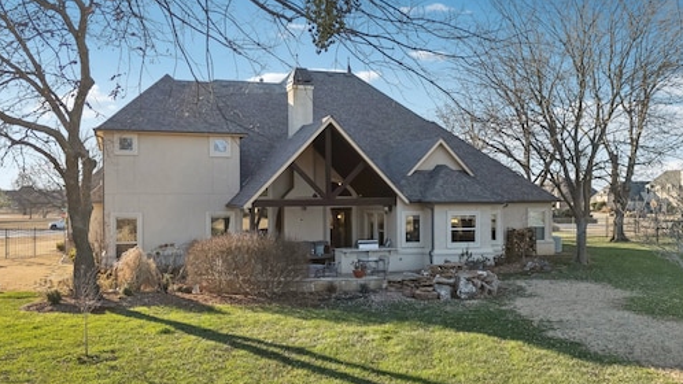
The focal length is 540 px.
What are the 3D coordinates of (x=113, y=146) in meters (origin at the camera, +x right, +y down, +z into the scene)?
(-8.01, -1.61, 19.19)

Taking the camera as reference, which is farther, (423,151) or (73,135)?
(423,151)

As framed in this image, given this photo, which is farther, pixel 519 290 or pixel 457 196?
pixel 457 196

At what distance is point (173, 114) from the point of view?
1982 centimetres

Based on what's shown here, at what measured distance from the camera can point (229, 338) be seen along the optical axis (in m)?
9.78

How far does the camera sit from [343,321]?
37.2 ft

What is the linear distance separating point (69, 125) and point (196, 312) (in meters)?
6.04

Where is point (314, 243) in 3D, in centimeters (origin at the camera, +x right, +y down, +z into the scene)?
(-101, 194, 2050)

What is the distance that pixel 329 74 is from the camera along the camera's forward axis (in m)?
26.1

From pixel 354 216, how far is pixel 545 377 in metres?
14.6

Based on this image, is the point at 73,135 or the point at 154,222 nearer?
the point at 73,135

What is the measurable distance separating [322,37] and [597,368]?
22.8 feet

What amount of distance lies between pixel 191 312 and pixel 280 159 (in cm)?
717

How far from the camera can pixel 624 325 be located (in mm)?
10988

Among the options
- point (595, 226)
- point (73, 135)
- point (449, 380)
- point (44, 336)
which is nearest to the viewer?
point (449, 380)

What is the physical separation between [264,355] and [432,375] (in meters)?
2.74

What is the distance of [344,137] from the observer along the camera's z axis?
18.0 metres

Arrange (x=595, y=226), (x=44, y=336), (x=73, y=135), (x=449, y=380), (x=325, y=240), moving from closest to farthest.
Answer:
(x=449, y=380), (x=44, y=336), (x=73, y=135), (x=325, y=240), (x=595, y=226)

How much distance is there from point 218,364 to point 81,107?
8923 millimetres

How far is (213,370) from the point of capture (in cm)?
792

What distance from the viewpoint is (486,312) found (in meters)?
12.3

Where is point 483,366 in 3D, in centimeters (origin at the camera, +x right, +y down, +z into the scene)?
(213, 262, 807)

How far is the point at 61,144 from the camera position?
46.1 ft
